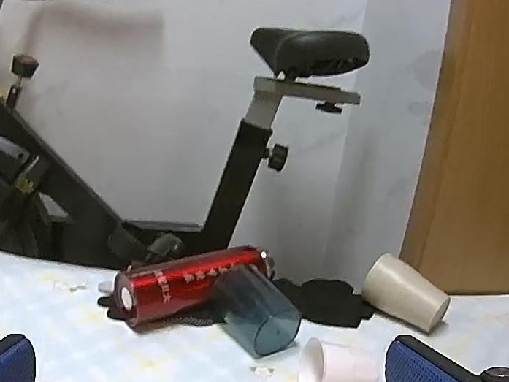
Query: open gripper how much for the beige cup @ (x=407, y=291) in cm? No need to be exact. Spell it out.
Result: Six centimetres
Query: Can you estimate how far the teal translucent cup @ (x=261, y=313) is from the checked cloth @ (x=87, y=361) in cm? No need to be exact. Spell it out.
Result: Nineteen centimetres
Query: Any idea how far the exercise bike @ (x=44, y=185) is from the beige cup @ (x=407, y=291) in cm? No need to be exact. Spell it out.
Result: Seventy-three centimetres
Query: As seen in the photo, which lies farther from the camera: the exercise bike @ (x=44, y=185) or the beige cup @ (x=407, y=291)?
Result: The exercise bike
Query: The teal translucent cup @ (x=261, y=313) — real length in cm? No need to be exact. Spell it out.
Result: Eleven centimetres
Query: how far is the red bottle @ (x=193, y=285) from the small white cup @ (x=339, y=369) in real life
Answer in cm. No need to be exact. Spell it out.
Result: Twenty centimetres
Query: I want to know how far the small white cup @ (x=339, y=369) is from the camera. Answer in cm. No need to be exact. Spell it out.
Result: Forty-nine centimetres
